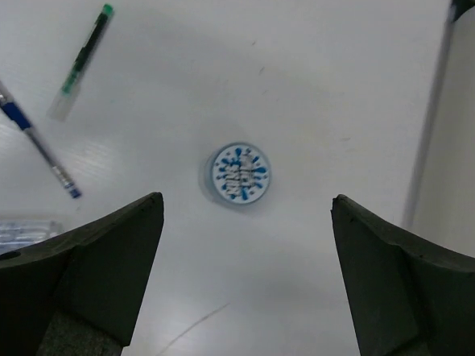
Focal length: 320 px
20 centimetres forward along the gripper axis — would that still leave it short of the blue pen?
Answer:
No
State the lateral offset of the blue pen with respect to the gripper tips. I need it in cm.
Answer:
It's 25.0 centimetres to the left.
